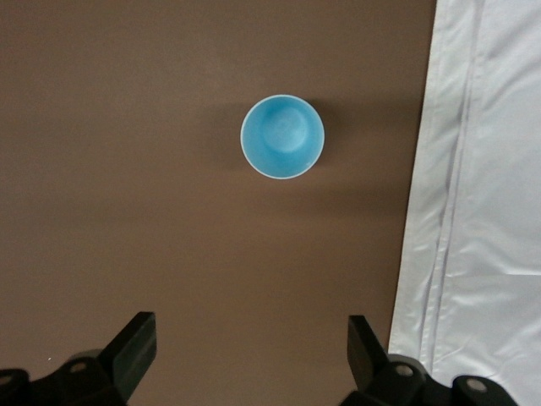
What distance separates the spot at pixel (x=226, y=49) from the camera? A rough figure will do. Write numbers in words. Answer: Three hundred fifty-four millimetres.
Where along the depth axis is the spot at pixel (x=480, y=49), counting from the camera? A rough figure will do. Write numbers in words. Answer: Three hundred thirty-five millimetres.
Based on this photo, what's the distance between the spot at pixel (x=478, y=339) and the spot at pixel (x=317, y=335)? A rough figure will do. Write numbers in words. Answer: Two hundred eighteen millimetres.
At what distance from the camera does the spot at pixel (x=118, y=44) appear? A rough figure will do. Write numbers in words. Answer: Three hundred fifty-nine millimetres.
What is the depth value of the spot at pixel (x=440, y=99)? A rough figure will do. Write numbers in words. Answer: Three hundred fifty-three millimetres.
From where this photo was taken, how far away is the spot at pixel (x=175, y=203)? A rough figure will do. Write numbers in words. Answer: Four hundred thirteen millimetres.
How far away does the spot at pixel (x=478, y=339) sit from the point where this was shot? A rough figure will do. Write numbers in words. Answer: Four hundred forty-one millimetres.
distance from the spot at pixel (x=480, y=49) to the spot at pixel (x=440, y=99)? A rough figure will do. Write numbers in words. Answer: Fifty-nine millimetres.
